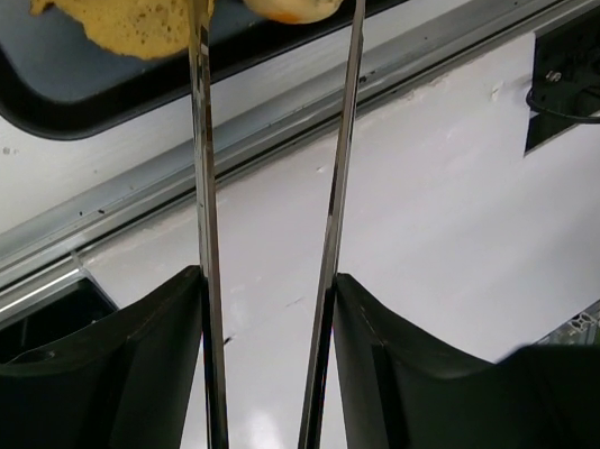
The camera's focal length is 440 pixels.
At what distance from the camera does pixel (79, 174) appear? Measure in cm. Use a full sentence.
Seen from the camera, pixel (79, 174) lies at a depth of 27.8 cm.
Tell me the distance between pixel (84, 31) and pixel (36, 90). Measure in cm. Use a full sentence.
The vector from pixel (84, 31) to pixel (36, 90) has a length of 4.3 cm.
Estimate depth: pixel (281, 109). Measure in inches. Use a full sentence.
The distance between the lens and pixel (281, 109) is 12.5 in.
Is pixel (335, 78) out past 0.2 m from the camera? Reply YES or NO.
YES
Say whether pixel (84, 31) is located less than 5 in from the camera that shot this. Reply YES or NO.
NO
